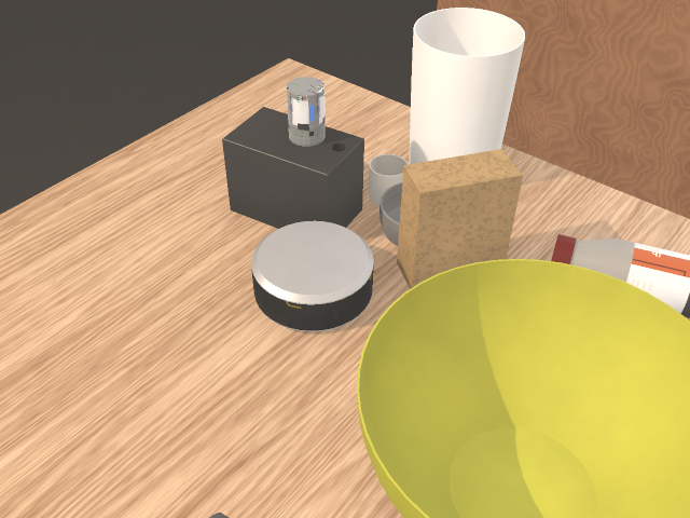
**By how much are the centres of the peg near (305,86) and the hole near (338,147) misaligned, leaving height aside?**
28 mm

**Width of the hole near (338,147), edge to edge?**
11 mm

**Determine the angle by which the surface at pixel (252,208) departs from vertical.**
0°

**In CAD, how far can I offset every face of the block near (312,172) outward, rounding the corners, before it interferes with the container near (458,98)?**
57 mm

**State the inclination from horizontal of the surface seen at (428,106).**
88°

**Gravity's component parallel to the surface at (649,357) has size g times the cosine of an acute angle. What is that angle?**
22°

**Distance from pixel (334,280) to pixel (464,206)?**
100 mm

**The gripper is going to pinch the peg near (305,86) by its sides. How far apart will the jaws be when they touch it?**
28 mm

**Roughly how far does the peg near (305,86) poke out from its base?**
42 mm

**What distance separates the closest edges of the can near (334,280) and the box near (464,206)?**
25 mm

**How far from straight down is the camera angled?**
48°

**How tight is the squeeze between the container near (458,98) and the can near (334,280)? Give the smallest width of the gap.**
110 mm

